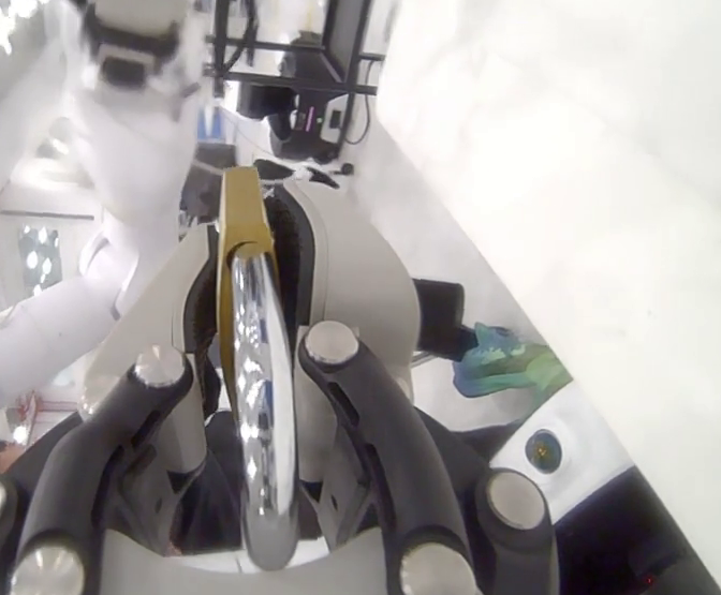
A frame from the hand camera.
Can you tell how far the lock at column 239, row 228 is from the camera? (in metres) Estimated at 0.094 metres.
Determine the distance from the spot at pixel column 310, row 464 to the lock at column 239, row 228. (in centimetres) 4.4 centimetres or so.
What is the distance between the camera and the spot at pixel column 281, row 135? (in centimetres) About 277.5 centimetres from the camera.
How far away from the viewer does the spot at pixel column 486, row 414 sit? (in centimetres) Somewhere near 125.0 centimetres.
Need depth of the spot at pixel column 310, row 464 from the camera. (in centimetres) Maybe 9.3 centimetres.
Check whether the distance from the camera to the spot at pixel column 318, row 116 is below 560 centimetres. yep
